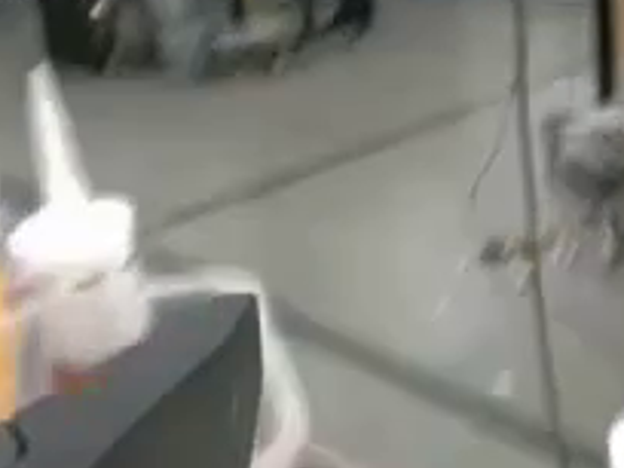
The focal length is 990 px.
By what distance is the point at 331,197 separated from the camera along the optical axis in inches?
130.10

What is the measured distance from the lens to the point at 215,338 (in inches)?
3.71

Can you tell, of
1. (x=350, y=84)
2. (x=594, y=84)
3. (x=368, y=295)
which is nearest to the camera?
(x=368, y=295)

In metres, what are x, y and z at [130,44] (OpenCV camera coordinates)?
(-0.910, -0.980, 5.192)

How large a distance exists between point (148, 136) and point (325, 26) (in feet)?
4.860

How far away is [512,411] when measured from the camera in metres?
2.079

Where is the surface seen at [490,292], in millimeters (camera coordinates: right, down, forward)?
(473, 150, 2564)

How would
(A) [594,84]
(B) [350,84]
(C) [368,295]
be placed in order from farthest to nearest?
(B) [350,84] > (A) [594,84] > (C) [368,295]

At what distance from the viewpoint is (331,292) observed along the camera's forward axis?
2687mm

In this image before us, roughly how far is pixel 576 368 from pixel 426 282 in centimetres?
56.8

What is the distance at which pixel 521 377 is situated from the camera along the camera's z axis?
2.194 m

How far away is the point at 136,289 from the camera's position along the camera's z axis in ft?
1.455

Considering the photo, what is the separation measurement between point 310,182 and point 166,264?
2.205ft

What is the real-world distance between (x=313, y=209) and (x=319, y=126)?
868mm

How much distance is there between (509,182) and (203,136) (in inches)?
54.75

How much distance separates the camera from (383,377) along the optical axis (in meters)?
2.275

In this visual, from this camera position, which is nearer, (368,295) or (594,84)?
(368,295)

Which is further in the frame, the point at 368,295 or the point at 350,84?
the point at 350,84

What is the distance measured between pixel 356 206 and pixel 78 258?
278.3 cm

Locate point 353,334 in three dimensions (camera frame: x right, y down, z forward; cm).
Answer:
(11.1, 24.4, 246.7)

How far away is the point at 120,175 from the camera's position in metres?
3.758

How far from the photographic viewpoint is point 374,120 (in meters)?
3.963
